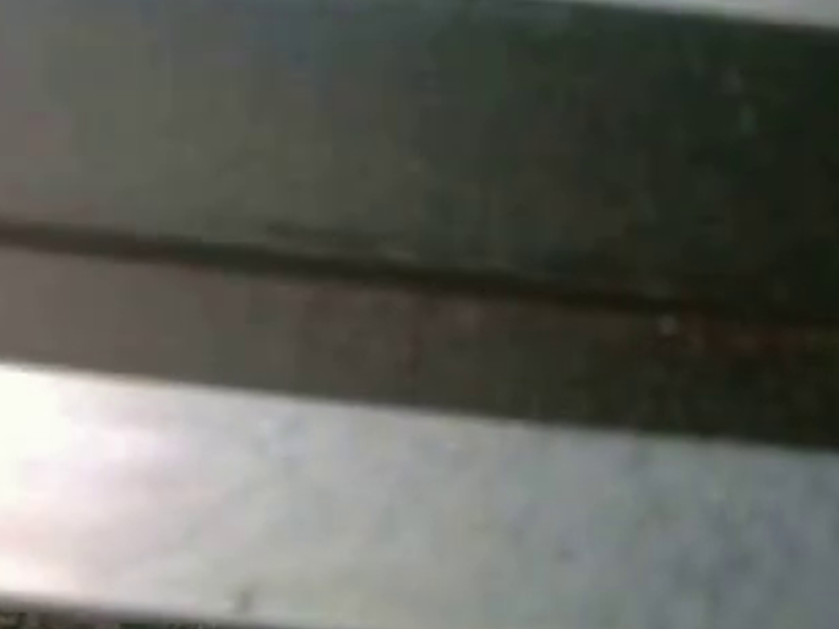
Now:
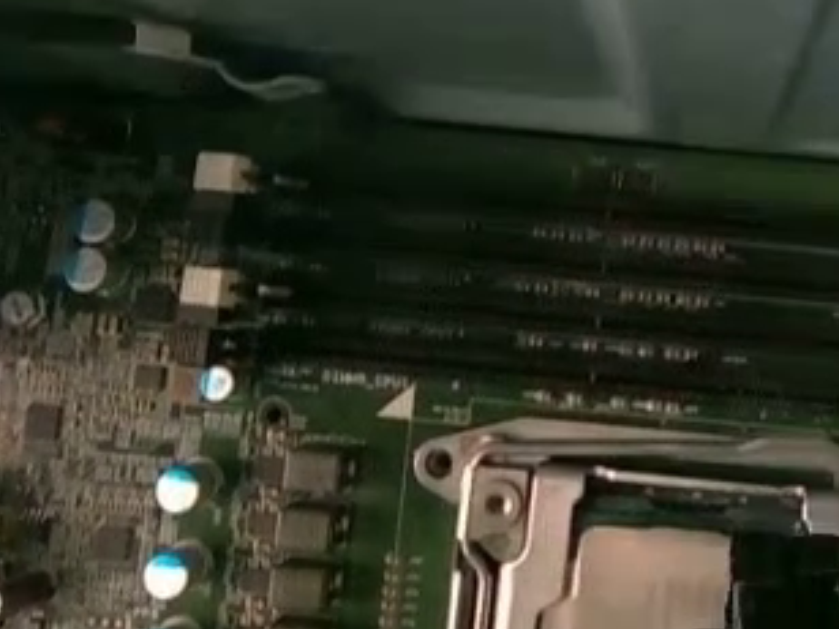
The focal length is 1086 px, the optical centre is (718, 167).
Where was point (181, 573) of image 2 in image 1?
out of view
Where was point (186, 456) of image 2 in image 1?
out of view
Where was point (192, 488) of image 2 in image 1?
out of view
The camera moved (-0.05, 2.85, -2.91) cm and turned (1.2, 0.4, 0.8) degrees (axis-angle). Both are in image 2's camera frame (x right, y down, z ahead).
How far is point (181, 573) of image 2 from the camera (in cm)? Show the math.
In image 1: out of view, so can't triangulate
Estimated depth ≈ 18.9 cm
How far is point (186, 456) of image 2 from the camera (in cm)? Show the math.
In image 1: out of view, so can't triangulate
Estimated depth ≈ 20.0 cm
